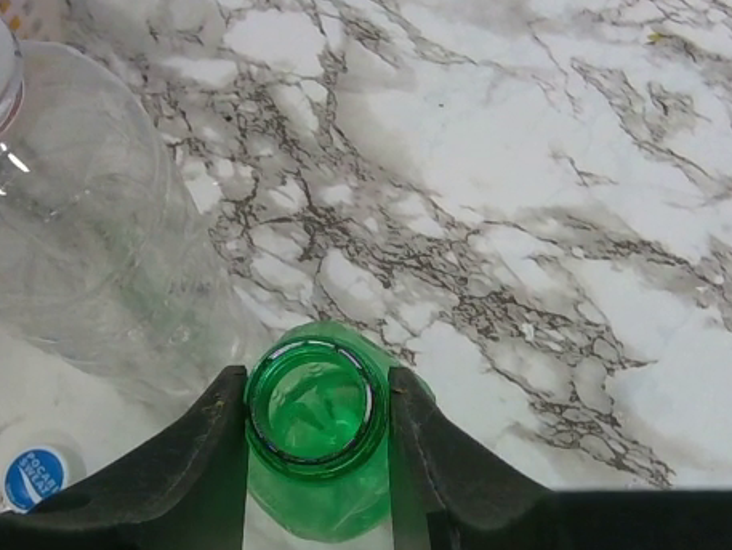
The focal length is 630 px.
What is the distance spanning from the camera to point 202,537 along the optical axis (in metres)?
0.09

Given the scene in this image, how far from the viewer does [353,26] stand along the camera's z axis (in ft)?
1.14

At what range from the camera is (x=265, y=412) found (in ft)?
0.42

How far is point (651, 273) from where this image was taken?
0.30 m

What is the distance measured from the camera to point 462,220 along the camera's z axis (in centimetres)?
30.8

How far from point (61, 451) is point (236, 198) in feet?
0.46

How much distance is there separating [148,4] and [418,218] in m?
0.20

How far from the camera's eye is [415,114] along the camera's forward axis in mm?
328

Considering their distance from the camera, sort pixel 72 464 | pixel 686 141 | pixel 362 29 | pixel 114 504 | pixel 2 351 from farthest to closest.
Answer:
pixel 362 29, pixel 686 141, pixel 2 351, pixel 72 464, pixel 114 504

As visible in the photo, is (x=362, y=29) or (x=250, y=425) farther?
(x=362, y=29)

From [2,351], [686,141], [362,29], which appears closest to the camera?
[2,351]

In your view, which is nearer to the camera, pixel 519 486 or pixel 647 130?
pixel 519 486

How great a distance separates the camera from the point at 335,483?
0.13m

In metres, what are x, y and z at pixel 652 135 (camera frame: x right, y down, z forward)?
(0.146, -0.071, 0.326)

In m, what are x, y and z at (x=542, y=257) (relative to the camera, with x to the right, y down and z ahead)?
(0.084, -0.008, 0.302)

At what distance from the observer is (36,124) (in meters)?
0.12

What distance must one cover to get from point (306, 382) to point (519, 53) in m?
0.27

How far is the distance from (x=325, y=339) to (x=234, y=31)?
0.27 metres

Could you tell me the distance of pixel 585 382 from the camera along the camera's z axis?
0.28 m

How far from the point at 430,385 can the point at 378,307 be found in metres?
0.04

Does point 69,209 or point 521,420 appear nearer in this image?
point 69,209

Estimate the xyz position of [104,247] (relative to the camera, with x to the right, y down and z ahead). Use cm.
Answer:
(-5.8, -0.6, 13.9)

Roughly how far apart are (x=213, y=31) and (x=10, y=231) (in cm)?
25.4
